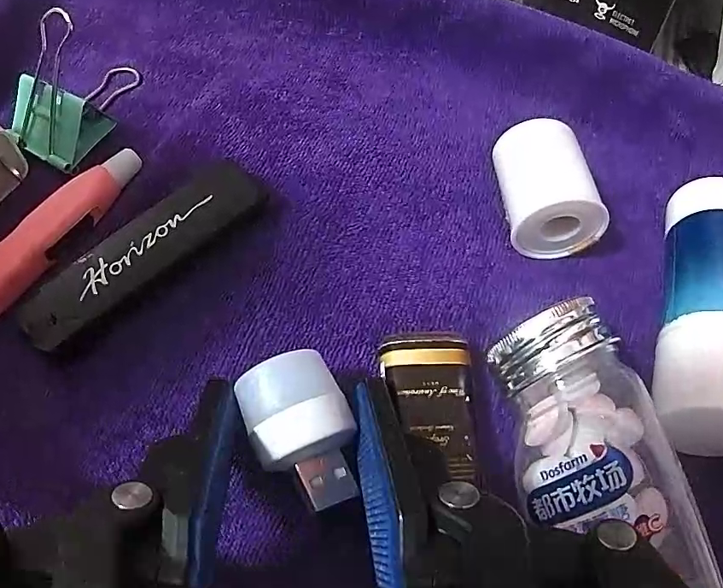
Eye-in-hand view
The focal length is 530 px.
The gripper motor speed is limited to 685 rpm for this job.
The spot at pixel (141, 489) and the purple towel at (371, 92): which of them is farther from the lens? Answer: purple towel at (371, 92)
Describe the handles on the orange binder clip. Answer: The clip is green, with wire handles.
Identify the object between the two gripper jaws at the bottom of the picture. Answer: It is a small white USB lamp.
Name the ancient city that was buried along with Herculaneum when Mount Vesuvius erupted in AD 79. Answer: The city was Pompeii.
Work out how much farther the spot at pixel (208, 201) lies from the camera than the USB lamp at (299, 417) does. Answer in centimeters. Number only. Answer: 3.5
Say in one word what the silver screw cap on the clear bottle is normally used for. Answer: Sealing
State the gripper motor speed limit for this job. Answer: The gripper motor speed limit is 685 rpm.
What is the Euclidean distance between the spot at pixel (237, 351) and the USB lamp at (299, 417) in centimeters? Number only. Answer: 3.4
Distance between the mint bottle at (585, 451) and the purple towel at (371, 92) please
Answer in centimeters. Number only. Answer: 13.7
